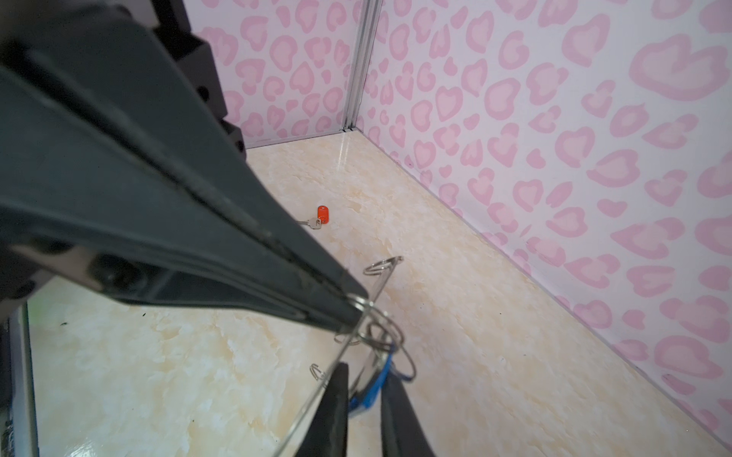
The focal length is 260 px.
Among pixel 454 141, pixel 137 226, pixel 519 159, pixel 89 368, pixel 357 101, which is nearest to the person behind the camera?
pixel 137 226

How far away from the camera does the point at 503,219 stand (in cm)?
59.2

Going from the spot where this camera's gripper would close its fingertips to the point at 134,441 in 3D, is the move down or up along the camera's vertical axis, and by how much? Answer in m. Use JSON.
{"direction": "down", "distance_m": 0.148}

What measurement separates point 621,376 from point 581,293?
0.141 metres

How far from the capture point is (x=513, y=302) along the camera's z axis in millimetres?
496

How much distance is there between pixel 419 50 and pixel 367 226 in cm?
42.7

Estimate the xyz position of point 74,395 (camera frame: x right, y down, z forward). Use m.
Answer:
(-0.301, 0.162, 0.266)

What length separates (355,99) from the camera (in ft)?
2.618

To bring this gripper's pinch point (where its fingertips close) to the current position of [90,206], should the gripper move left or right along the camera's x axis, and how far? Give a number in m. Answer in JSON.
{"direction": "left", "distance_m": 0.044}

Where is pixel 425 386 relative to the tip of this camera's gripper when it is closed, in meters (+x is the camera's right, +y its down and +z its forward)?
(0.086, 0.154, 0.262)

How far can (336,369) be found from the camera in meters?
0.087

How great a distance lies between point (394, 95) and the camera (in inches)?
28.02

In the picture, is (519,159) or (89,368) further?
(519,159)

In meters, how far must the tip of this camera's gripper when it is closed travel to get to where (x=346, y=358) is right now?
0.286

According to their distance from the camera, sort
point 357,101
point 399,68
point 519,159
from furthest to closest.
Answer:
point 357,101 → point 399,68 → point 519,159

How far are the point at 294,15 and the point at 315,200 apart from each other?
1.317ft

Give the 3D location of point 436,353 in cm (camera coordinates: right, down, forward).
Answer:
(11.1, 17.7, 39.1)

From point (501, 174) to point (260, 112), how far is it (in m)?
0.607

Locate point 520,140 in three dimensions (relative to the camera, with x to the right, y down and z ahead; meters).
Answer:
(0.318, -0.169, 0.518)

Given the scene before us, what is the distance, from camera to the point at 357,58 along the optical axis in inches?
28.53

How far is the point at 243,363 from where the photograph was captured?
322 mm

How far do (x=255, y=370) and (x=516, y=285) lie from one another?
0.497 m

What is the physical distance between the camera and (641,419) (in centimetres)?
40.1

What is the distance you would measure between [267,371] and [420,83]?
0.658m

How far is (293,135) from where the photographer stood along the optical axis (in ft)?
2.538

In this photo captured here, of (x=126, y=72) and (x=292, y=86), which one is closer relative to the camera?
(x=126, y=72)

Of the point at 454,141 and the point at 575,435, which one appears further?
the point at 454,141
